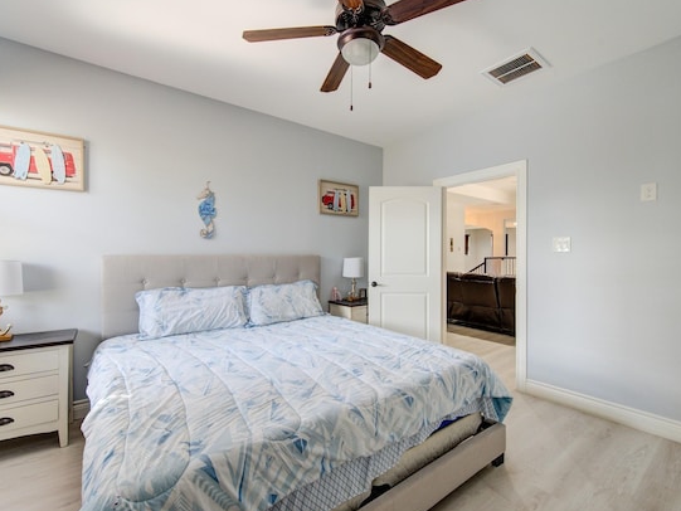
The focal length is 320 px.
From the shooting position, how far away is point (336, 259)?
3.92 metres

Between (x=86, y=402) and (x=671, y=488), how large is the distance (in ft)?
12.2

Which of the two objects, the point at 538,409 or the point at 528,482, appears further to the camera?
the point at 538,409

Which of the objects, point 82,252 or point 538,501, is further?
point 82,252

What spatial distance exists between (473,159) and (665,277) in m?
1.82

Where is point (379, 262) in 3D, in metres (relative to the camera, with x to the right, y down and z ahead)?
(0.45, 0.08, 3.74)

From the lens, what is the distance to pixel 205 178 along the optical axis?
292 cm

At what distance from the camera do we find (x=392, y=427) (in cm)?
134

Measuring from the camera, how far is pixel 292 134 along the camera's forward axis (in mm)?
3506

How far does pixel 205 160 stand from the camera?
292 centimetres

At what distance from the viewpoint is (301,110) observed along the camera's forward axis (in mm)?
3229

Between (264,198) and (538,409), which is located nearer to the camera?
(538,409)

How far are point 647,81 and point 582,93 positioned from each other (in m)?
0.39

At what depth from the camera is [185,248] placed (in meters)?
2.83

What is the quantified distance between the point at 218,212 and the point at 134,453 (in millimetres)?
2354

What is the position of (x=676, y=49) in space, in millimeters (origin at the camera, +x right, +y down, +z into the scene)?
(2301, -1414, 2237)

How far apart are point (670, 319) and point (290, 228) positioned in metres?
3.17

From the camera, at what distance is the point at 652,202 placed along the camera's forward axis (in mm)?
2335

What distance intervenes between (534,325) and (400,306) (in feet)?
4.27

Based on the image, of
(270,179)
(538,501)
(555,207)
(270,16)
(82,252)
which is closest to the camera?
(538,501)

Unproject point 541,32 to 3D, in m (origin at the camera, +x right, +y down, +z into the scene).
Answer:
(1.34, -1.49, 2.15)

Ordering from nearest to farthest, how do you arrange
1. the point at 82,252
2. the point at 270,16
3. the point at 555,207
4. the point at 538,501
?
the point at 538,501, the point at 270,16, the point at 82,252, the point at 555,207

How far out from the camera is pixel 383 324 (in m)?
3.67
